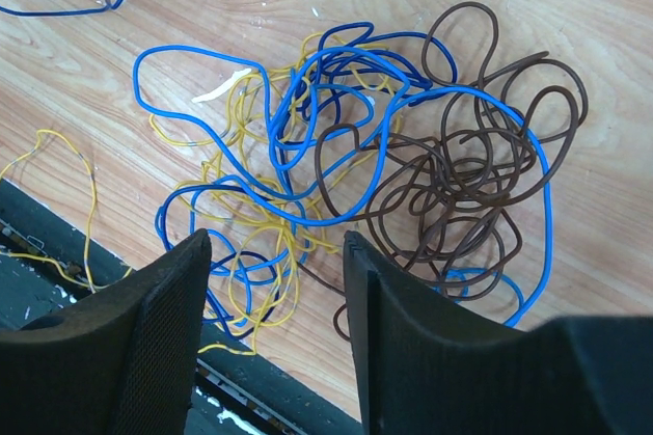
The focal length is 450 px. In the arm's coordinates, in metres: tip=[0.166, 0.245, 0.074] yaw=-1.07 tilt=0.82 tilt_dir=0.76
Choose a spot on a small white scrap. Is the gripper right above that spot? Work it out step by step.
Small white scrap: at (240, 73)
Going straight down, the gripper lands at: (307, 224)
Error right in the image ≈ -0.039 m
Error up in the image ≈ 0.068 m
Image right, in the arm's axes = (cos(yaw), sin(yaw)) = (cos(-1.07), sin(-1.07)) = (0.480, -0.877)
Image up, in the arm's axes = (-sin(yaw), cos(yaw)) = (0.877, 0.480)
Move = error right × image right + error up × image up = -0.039 × (0.480, -0.877) + 0.068 × (0.877, 0.480) = (0.041, 0.067) m
New position = tip + move = (0.166, 0.245) + (0.041, 0.067) = (0.207, 0.312) m
Length of the move = √(0.041² + 0.067²) = 0.079 m
Lined up (within 0.02 m)? 0.079 ≥ 0.02, so no
